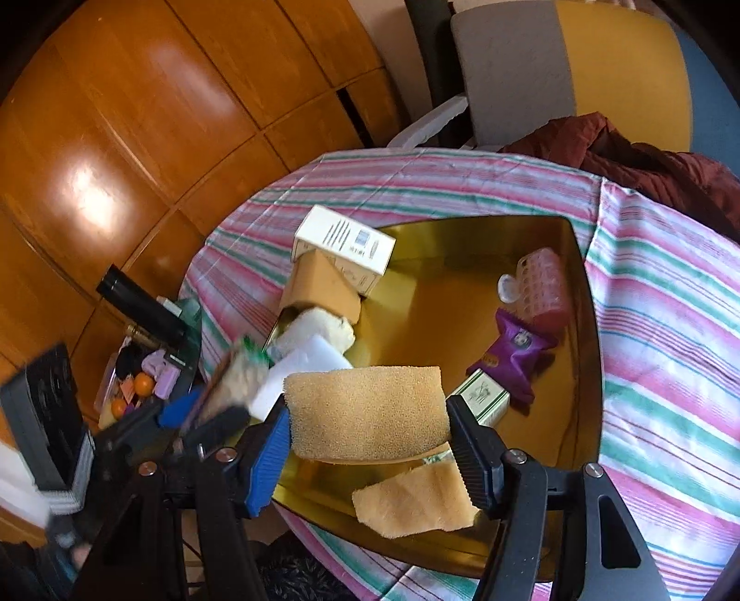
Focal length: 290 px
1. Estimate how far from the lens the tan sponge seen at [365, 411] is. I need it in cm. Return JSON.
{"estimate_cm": 10.4}
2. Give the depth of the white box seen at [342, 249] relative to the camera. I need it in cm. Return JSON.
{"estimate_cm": 26.9}
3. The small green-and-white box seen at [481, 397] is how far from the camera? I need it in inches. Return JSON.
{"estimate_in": 6.7}
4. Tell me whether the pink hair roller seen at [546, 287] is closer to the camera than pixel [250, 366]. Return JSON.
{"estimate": false}
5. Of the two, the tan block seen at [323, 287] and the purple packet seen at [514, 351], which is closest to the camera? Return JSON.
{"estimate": "purple packet"}
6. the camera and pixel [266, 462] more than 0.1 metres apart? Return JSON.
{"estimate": false}
